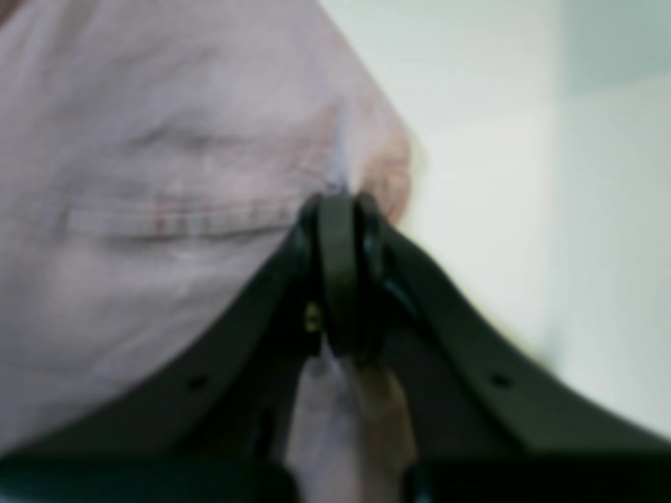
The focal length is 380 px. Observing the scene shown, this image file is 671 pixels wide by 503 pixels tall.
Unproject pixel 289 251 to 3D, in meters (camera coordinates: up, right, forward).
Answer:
(0.000, -0.011, 0.094)

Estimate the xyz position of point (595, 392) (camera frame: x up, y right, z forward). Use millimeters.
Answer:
(-42, 78, 110)

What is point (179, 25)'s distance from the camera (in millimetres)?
135

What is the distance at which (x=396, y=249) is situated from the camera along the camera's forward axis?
91mm

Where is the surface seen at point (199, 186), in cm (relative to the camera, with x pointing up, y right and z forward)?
(2.1, -4.3, 12.5)

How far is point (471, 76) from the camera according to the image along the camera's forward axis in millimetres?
126

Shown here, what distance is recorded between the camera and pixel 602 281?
114 millimetres

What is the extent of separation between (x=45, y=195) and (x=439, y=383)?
5.37 inches

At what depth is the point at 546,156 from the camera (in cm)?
12.0

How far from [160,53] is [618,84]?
0.154m

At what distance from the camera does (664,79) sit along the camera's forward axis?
119mm

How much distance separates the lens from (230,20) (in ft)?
0.439

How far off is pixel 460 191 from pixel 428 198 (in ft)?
0.035

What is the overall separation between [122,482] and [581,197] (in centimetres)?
13.2

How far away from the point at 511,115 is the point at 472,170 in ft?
0.074

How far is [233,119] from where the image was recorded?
0.127m

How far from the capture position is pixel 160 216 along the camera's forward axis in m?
0.124

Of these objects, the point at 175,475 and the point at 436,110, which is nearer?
the point at 175,475

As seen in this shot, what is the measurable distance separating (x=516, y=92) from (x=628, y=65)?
0.126ft
